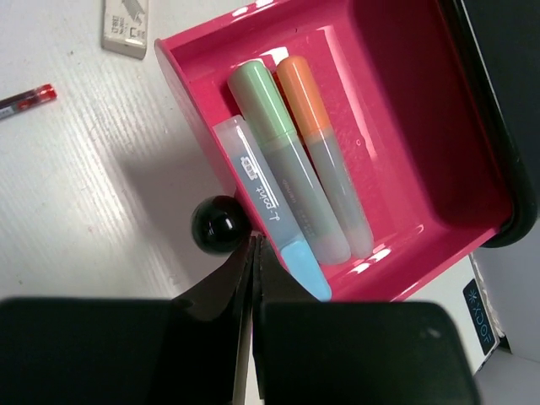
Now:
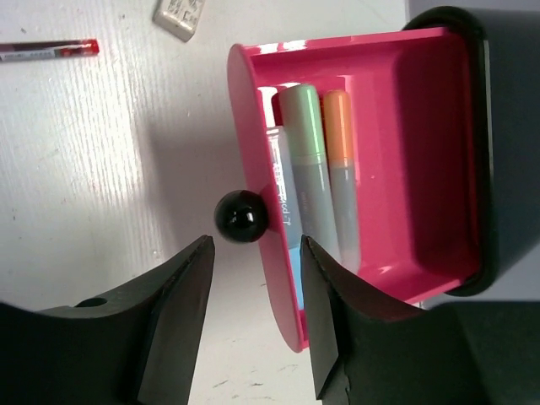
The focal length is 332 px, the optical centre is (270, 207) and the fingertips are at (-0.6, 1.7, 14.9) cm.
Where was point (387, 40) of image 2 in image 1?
out of view
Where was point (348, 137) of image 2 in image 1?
[315, 105]
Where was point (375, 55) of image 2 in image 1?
[325, 5]
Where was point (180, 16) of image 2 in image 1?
[127, 34]
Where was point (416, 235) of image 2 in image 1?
[432, 191]
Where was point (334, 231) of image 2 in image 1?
[331, 213]
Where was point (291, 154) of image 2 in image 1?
[259, 142]
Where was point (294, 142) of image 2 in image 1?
[257, 128]
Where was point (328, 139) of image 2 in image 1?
[295, 113]
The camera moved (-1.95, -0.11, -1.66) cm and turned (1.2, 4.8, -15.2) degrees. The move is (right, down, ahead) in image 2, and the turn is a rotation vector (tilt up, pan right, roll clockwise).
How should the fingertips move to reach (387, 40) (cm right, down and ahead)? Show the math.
Same point in image 1: out of view, so can't triangulate
Estimated depth ≈ 18.1 cm
Right of the camera ≈ 6.5 cm
Down from the camera ≈ -9.3 cm
From the fingertips = (right, down, depth) - fingertips = (6.5, -9.3, 18.1) - (-0.6, 1.7, 14.9) = (7.1, -11.0, 3.2) cm
Would closing now pinch that exact spot? no
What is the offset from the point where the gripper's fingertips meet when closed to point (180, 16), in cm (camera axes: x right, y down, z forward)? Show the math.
Same point in image 1: (127, 34)
Lens distortion: small
Without the rotation = (127, 34) rotated by (-1.2, -4.8, 15.2) degrees = (147, 1)
Parallax in x = 147 - 180 = -33 px
Pixels from centre = 147 - 270 = -123 px
Depth = (focal length × move right - pixels from centre × move ahead) / parallax = (332 × (-1.95) - (-123) × (-1.66)) / (-33) = (-647.4 - 204.18) / (-33) = -851.58 / (-33) = 25.8 cm
Right of the camera ≈ -7.0 cm
Down from the camera ≈ -15.1 cm
From the fingertips = (right, down, depth) - fingertips = (-7.0, -15.1, 25.8) - (-0.6, 1.7, 14.9) = (-6.4, -16.8, 10.9) cm
Would closing now pinch that exact spot? no
